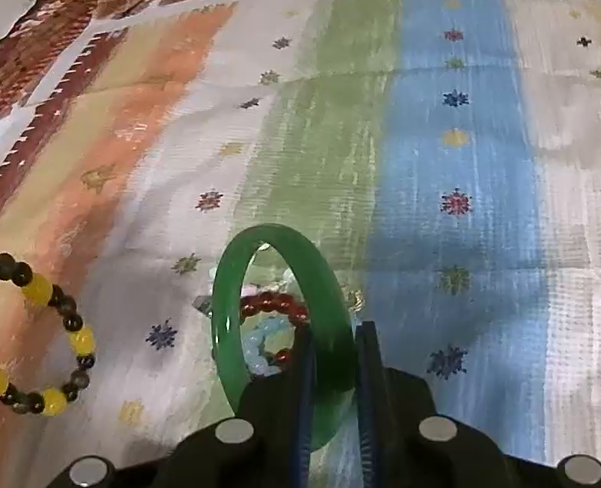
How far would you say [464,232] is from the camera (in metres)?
0.300

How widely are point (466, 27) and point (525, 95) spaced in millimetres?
130

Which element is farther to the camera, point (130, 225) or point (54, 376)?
point (130, 225)

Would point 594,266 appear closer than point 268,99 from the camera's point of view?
Yes

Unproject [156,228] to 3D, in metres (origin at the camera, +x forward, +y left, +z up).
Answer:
(0.371, 0.117, 0.012)

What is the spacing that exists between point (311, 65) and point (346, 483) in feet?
1.255

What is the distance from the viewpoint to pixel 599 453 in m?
0.196

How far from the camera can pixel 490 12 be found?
0.447 m

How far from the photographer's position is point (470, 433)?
0.076 m

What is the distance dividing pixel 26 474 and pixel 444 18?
22.50 inches

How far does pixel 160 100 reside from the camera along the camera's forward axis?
482mm

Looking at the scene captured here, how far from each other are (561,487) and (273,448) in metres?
0.049

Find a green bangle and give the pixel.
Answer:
(235,314)

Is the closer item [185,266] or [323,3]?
[185,266]

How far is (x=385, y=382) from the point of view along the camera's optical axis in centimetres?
9.4

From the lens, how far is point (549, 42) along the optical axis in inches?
15.64

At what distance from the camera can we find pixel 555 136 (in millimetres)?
323

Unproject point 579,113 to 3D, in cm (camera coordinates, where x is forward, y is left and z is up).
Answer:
(33.0, -22.9, 10.7)
